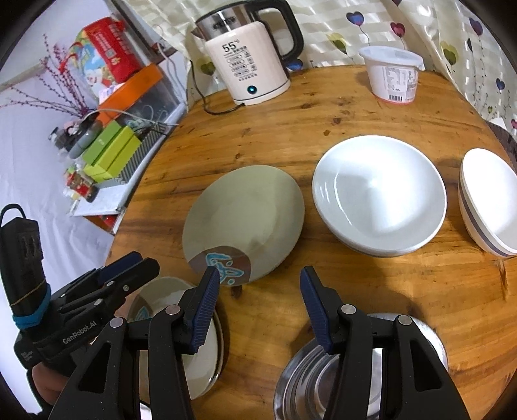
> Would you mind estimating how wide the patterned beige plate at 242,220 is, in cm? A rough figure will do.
15cm
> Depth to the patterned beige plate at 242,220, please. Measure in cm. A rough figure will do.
23cm
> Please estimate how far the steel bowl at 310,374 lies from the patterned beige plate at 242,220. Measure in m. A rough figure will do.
0.17m
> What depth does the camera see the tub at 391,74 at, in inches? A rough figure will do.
8in
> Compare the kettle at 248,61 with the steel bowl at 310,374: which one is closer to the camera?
the steel bowl
